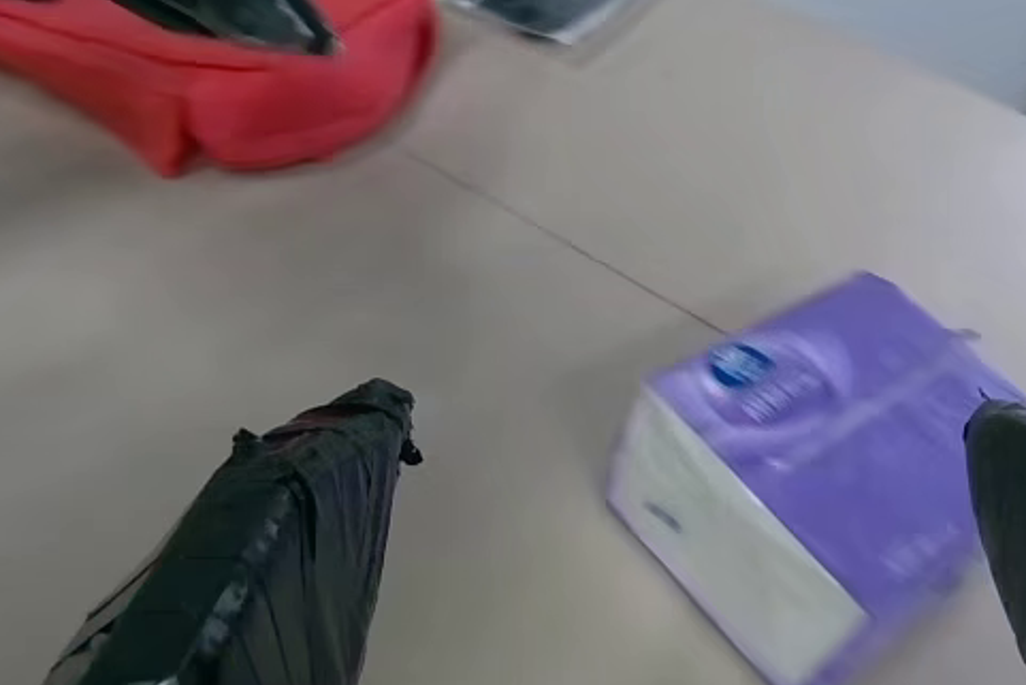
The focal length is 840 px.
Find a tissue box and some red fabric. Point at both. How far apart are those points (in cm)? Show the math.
Tissue box: pixel (788, 470), depth ≈ 21.3 cm
Red fabric: pixel (182, 97), depth ≈ 32.6 cm
Gap in the image plane ≈ 24.9 cm
Depth gap = 32.6 − 21.3 = 11.3 cm
Distance = √(gap in the image plane² + depth gap²) = √(24.9² + 11.3²) = 27.3 cm
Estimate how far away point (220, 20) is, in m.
0.180
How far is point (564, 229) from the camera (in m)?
0.354
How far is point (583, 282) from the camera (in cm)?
33.2
